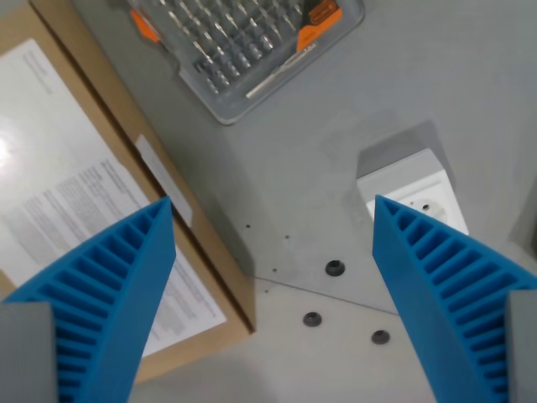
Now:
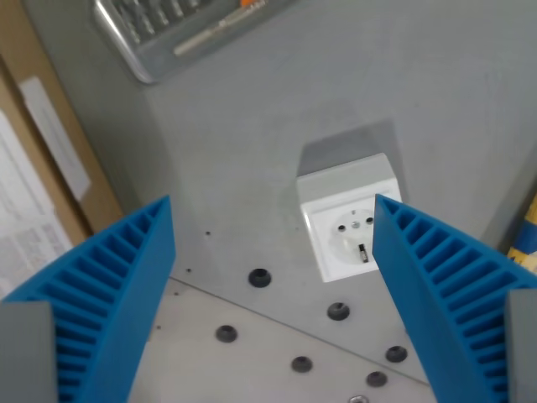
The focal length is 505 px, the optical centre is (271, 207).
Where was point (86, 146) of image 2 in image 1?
[182, 181]
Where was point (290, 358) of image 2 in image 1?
[370, 333]
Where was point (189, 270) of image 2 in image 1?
[275, 270]
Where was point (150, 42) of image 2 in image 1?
[226, 91]
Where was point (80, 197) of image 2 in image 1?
[190, 224]
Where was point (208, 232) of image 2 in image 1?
[287, 236]
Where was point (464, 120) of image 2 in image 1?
[495, 110]
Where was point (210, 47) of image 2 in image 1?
[274, 87]
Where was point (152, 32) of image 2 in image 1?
[227, 83]
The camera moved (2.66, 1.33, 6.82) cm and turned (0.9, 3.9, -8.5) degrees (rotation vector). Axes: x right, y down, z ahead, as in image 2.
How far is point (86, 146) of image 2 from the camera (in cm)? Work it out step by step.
In image 1: (182, 181)
Lens distortion: small
Corrected for the turn = (182, 181) rotated by (-0.9, -3.9, 8.5) degrees = (151, 173)
Parallax in x = 151 − 86 = 65 px
Pixels from centre = 151 − 271 = -120 px
Depth = (focal length × move right − pixels from centre × move ahead) ÷ parallax = (505 × 2.66 − (-120) × 6.82) ÷ 65 = (1343.3 − (-818.4)) ÷ 65 = 2161.7 ÷ 65 = 33.3 cm
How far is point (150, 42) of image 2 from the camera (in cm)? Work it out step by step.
In image 1: (226, 91)
Lens distortion: small
Corrected for the turn = (226, 91) rotated by (-0.9, -3.9, 8.5) degrees = (209, 91)
Parallax in x = 209 − 150 = 59 px
Pixels from centre = 209 − 271 = -62 px
Depth = (focal length × move right − pixels from centre × move ahead) ÷ parallax = (505 × 2.66 − (-62) × 6.82) ÷ 59 = (1343.3 − (-422.84)) ÷ 59 = 1766.14 ÷ 59 = 29.9 cm
